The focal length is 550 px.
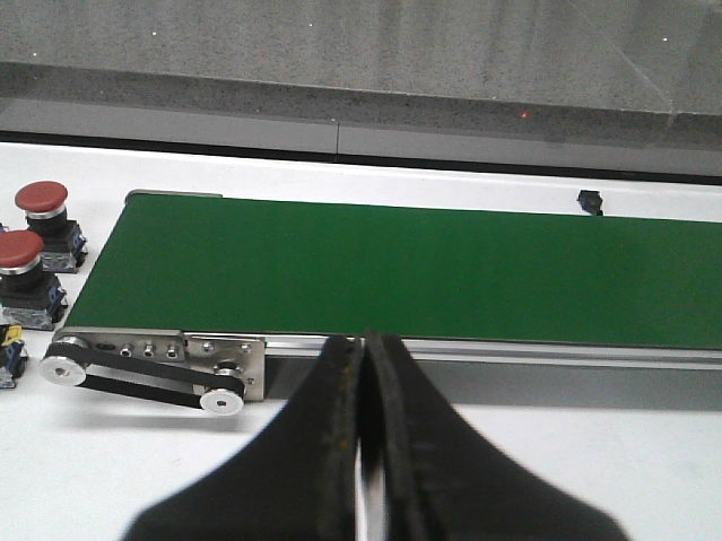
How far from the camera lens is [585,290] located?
0.42m

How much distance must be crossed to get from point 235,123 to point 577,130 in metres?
0.39

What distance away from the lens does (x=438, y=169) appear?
2.166 ft

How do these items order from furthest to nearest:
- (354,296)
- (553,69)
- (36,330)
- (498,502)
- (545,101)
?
(553,69) > (545,101) > (36,330) > (354,296) > (498,502)

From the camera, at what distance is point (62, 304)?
0.45m

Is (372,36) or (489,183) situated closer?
(489,183)

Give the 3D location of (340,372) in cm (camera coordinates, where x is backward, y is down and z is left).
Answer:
(-10.1, 1.8, 0.4)

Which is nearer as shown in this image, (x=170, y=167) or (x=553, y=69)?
(x=170, y=167)

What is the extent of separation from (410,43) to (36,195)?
48.1 centimetres

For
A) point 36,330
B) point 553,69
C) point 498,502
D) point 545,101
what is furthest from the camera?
point 553,69

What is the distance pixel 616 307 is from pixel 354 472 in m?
0.38

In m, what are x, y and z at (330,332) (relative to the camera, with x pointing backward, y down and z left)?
(-0.370, 0.041, 0.020)

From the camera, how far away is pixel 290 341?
368mm

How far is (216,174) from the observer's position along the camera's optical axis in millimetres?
612

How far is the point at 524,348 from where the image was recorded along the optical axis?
1.240 ft

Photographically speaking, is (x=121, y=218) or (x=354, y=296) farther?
(x=121, y=218)

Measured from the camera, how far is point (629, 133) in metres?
0.62

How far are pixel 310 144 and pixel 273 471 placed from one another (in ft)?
1.97

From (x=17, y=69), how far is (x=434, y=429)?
2.162 feet

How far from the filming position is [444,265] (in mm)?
427

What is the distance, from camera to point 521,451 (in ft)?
1.30

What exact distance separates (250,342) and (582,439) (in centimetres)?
24.6

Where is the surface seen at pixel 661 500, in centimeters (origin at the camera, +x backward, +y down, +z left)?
(-37.5, 15.2, -19.9)
